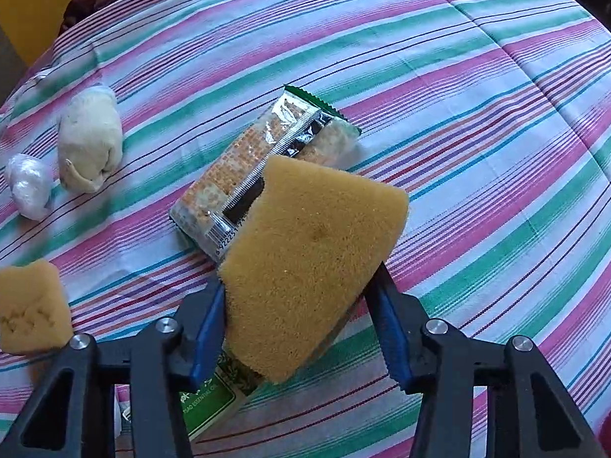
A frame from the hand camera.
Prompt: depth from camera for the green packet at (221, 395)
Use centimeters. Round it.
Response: Somewhere near 10 cm.

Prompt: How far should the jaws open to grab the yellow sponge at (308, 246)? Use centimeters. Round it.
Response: It's about 5 cm across.

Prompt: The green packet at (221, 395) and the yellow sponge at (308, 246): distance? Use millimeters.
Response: Straight line: 72 mm.

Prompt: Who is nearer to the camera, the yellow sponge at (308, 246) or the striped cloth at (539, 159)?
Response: The yellow sponge is closer to the camera.

